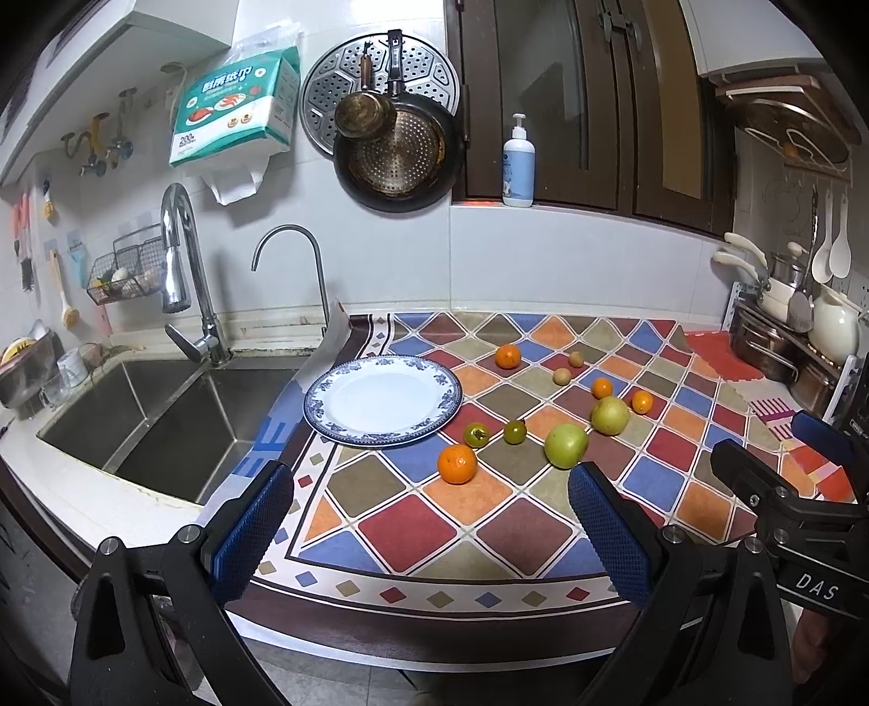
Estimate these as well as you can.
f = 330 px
[request] Would the green apple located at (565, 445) have to move leftward in the picture to reach its centre?
[reply] Yes.
[request] Hit the green apple sideways toward the nearest side edge of the frame. Which way is that, left or right?
[reply] Right.
